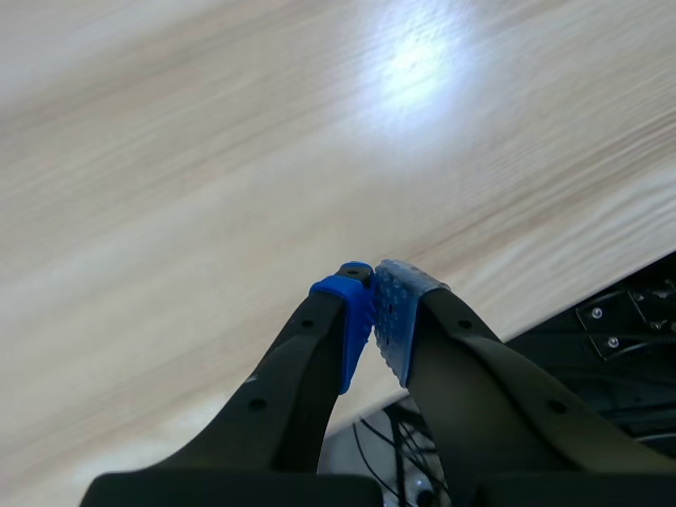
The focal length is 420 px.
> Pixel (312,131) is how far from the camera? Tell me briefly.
About 189 millimeters.
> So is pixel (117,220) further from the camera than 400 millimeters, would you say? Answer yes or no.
no
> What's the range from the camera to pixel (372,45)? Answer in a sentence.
Its depth is about 192 millimeters.
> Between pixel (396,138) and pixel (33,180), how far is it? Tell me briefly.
approx 169 millimeters
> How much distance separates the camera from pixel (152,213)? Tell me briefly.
Looks like 187 millimeters.
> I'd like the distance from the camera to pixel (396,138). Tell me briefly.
About 188 millimeters from the camera.
